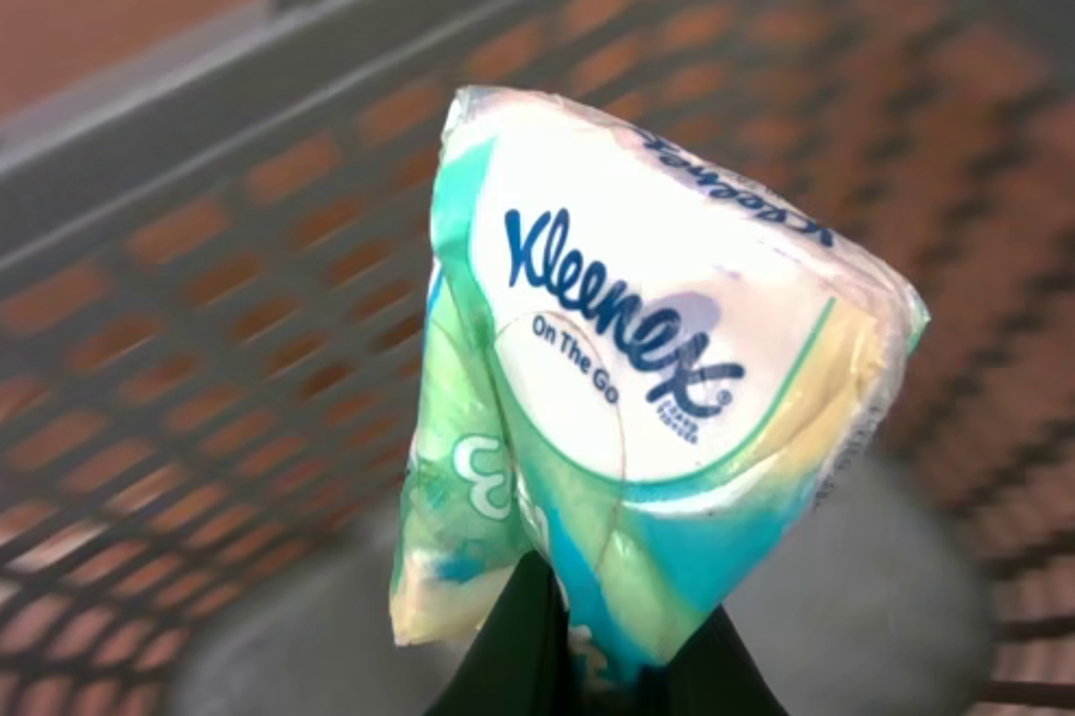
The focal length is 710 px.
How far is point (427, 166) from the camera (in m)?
0.233
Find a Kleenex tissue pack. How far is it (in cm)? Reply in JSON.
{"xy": [673, 334], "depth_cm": 6.8}
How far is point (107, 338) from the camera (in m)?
0.211
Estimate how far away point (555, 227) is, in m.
0.075
